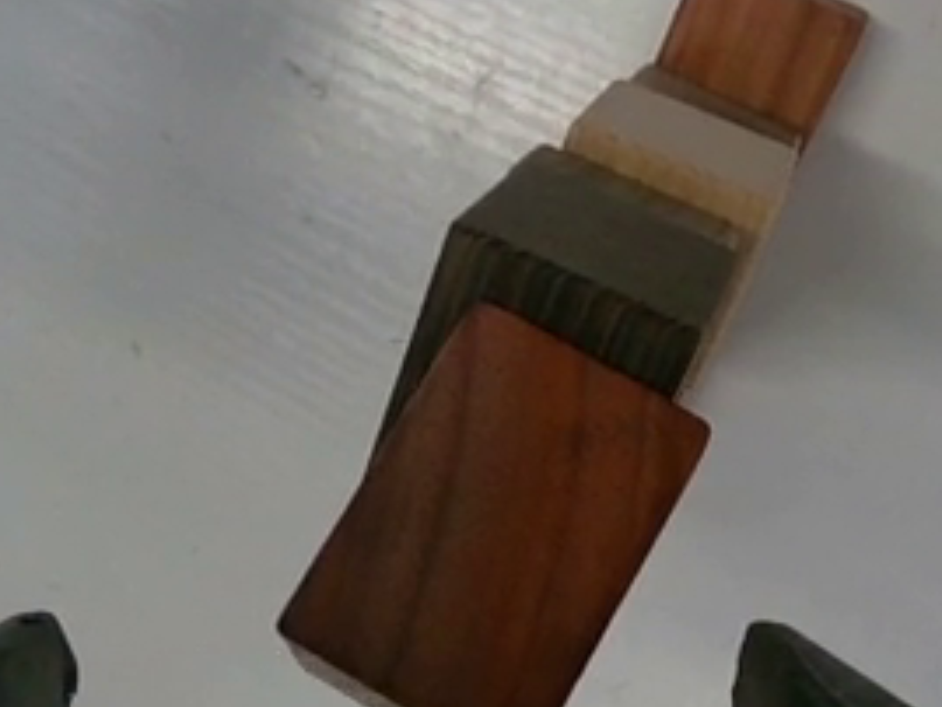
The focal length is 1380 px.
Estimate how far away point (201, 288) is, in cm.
30.0
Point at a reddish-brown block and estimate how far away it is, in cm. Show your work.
Pixel: (474, 572)
Endpoints: (372, 467), (615, 608)
Size in the image = √((615 − 372)² + (608 − 467)²) = 281 px
True size ≈ 2.9 cm
Depth = focal length × true size ÷ size in the image = 1380 × 2.9 ÷ 281 = 14.2 cm
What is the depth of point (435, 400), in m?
0.15
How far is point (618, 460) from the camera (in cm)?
14.5
